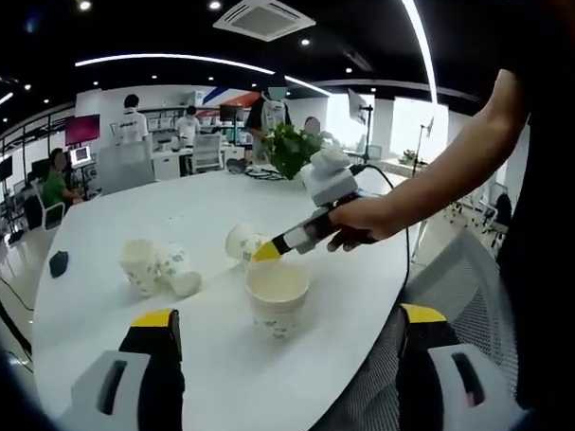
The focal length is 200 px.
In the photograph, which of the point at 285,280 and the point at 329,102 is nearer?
the point at 285,280

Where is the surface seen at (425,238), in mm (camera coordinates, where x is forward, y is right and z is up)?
(2231, 1870, -305)

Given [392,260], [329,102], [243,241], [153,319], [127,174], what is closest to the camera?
[153,319]

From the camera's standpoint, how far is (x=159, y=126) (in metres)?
3.939

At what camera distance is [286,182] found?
106.0cm

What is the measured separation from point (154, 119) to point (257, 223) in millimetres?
5156

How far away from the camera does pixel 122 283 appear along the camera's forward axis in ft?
0.911

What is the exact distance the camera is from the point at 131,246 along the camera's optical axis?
0.263 m

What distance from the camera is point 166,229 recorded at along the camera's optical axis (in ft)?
1.623

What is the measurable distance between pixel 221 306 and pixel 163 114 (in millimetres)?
5534

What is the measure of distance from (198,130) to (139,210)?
3.775 metres

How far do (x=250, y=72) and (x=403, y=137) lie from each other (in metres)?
4.700

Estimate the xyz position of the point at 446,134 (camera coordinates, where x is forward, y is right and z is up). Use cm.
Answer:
(366.9, 414.4, 210.2)

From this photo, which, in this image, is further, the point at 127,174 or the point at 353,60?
the point at 353,60

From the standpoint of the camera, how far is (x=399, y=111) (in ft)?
14.563

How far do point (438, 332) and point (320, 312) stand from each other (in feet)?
0.823

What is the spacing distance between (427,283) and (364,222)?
0.203 metres

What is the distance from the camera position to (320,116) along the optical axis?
18.756 ft

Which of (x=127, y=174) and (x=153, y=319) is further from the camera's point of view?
(x=127, y=174)

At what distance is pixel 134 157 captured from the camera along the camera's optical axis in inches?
45.79

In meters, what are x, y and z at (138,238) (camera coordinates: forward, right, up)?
(0.432, -0.403, -0.061)

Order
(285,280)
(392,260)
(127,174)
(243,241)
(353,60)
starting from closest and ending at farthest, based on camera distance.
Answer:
(285,280), (243,241), (392,260), (127,174), (353,60)

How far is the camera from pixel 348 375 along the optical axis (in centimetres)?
18.4
